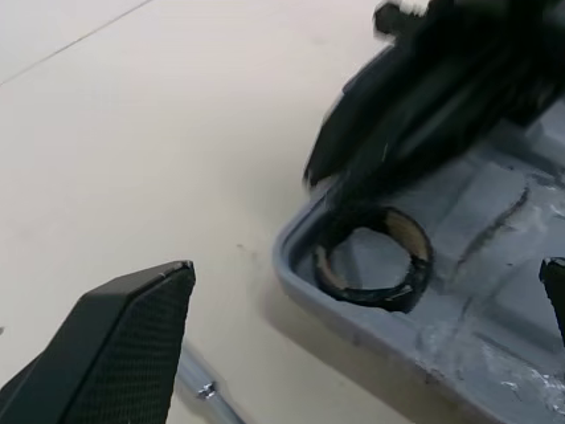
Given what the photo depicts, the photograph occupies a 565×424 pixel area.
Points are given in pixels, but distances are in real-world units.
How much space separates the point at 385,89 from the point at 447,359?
8.9cm

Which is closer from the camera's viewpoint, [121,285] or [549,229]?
[121,285]

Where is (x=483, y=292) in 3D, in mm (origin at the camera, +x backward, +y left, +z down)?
(-181, -72, 29)

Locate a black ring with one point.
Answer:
(371, 261)

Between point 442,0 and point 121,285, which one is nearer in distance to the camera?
point 121,285

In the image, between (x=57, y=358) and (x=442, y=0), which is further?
(x=442, y=0)

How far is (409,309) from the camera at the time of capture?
17.3 cm

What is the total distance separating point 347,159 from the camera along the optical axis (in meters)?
0.154

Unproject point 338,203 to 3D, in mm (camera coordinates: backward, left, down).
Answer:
(-154, -16, -3)

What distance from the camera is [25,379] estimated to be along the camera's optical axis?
0.205 feet

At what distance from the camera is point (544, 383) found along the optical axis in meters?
0.158

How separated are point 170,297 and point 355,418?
10.4 cm

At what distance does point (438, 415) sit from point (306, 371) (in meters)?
0.047

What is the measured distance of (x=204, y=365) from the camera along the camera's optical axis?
0.606ft

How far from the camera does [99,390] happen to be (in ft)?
0.210

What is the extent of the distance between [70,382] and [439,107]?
0.399 feet

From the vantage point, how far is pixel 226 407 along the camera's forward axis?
16.8 cm

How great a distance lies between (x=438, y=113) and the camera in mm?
147
